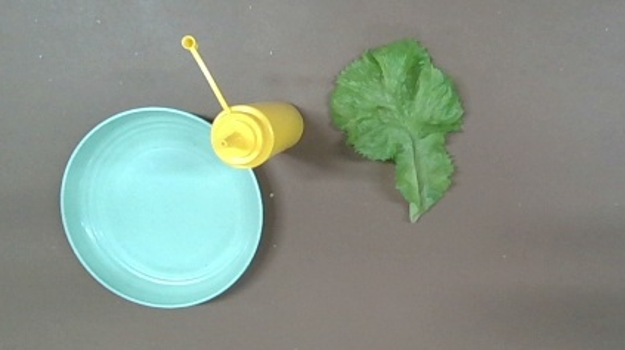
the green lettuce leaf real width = 14.2 centimetres
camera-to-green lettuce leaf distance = 54.2 centimetres
